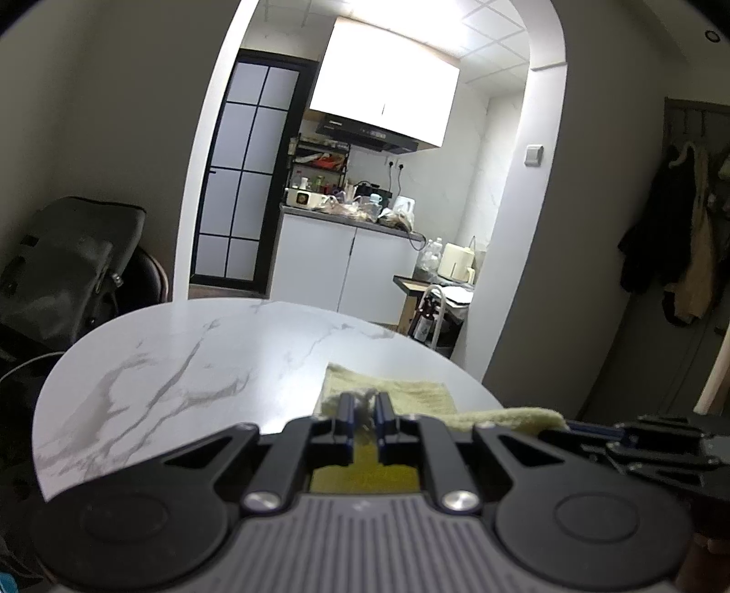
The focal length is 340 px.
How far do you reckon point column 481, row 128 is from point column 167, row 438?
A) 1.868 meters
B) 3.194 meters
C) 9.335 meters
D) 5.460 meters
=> B)
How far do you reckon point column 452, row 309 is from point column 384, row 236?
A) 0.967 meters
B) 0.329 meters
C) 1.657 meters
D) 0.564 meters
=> A)
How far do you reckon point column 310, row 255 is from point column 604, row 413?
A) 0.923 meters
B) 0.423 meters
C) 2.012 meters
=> C)
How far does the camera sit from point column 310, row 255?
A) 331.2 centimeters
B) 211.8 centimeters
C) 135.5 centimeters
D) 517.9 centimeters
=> B)
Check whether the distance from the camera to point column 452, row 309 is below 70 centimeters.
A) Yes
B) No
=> B)
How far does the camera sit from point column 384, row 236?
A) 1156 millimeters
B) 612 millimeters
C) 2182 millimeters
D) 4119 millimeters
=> C)
